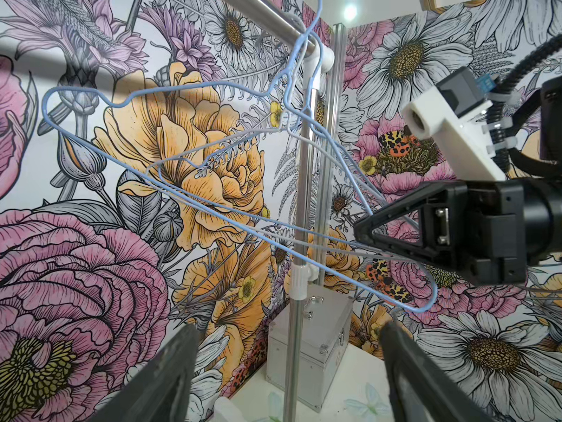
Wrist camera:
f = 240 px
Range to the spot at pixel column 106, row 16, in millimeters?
The distance from the camera to the spot at pixel column 106, row 16 is 311 millimeters.

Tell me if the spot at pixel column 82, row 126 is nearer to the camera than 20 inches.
Yes

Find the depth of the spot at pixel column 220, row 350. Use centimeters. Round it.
The range from the camera to the spot at pixel column 220, row 350 is 57 centimeters.

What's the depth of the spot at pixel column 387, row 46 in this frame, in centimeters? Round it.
The z-distance from the camera to the spot at pixel column 387, row 46 is 65 centimeters.

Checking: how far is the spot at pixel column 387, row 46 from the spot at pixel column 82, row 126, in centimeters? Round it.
The Euclidean distance from the spot at pixel column 387, row 46 to the spot at pixel column 82, row 126 measures 74 centimeters.

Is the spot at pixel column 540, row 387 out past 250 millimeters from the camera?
Yes

